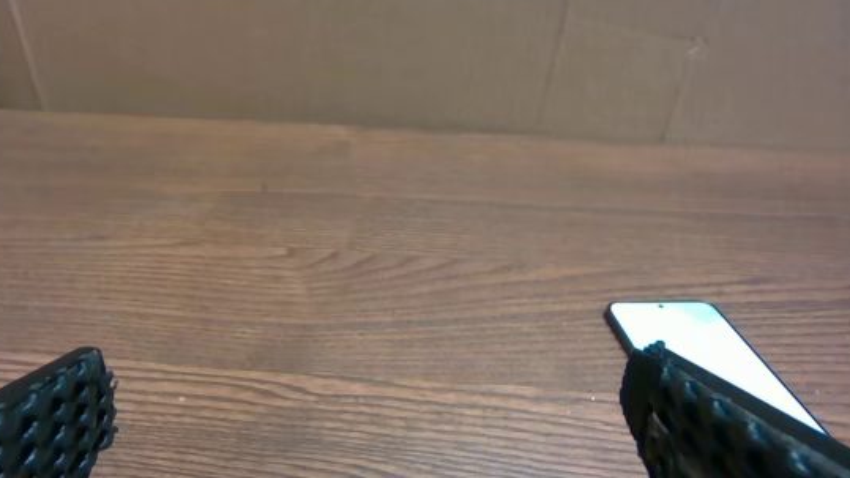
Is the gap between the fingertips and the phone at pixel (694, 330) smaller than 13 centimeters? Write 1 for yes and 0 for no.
0
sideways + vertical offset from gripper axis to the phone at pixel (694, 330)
right 21.7 centimeters and down 14.9 centimeters
